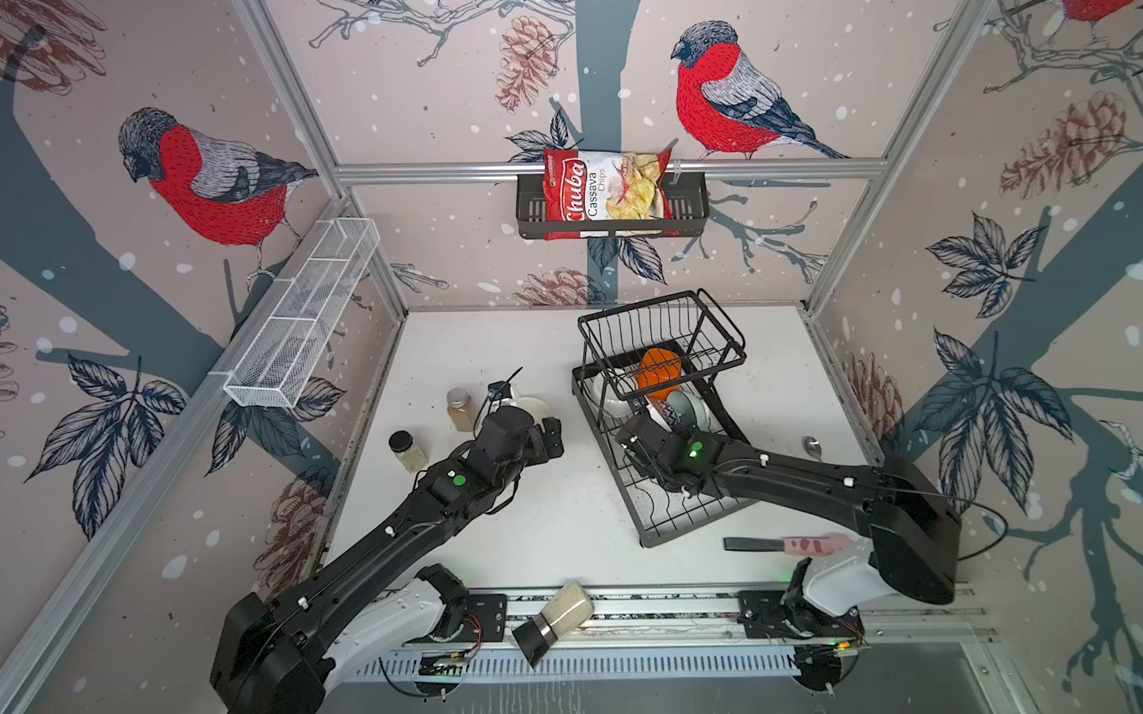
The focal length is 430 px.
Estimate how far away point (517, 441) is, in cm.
59.5
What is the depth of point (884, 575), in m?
0.463
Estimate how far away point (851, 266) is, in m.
1.124
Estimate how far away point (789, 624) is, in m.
0.728
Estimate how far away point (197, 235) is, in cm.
64.6
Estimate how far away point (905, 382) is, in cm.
95.4
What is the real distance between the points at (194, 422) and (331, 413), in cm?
38.4
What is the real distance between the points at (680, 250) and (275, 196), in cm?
90.1
